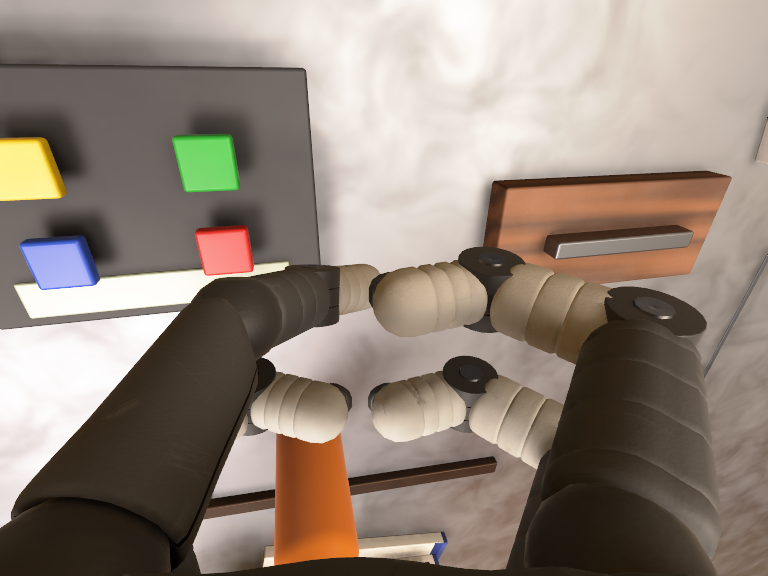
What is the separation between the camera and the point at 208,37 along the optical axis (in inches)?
7.65

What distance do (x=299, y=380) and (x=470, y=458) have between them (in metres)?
0.358

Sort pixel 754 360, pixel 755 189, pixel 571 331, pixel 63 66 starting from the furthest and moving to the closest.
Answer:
pixel 754 360 → pixel 755 189 → pixel 63 66 → pixel 571 331

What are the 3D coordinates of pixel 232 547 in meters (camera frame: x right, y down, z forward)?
(-0.154, 0.263, 0.395)

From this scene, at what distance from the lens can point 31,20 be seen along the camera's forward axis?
0.582 ft

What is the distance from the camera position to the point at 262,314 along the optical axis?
7.8 cm

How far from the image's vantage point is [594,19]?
0.756 ft

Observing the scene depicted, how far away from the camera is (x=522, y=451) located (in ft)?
0.332

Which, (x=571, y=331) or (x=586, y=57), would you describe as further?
(x=586, y=57)

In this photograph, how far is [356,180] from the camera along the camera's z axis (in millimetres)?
245

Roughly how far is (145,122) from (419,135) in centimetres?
14.7

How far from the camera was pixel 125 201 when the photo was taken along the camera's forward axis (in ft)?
0.655

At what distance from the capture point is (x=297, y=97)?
19.4 cm

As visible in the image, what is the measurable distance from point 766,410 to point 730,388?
10.6 cm

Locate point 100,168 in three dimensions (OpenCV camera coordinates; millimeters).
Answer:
(-138, -58, 190)

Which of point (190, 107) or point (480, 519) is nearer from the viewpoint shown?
point (190, 107)

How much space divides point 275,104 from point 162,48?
0.202ft

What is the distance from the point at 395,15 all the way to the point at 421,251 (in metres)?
0.141

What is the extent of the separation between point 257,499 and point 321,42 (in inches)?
14.38

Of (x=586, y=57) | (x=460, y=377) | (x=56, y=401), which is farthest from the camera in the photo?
(x=56, y=401)

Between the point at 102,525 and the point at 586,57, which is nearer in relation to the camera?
the point at 102,525

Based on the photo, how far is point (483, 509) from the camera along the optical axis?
0.468 meters

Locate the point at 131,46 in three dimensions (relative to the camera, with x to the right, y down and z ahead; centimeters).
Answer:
(-12.3, -11.7, 18.9)
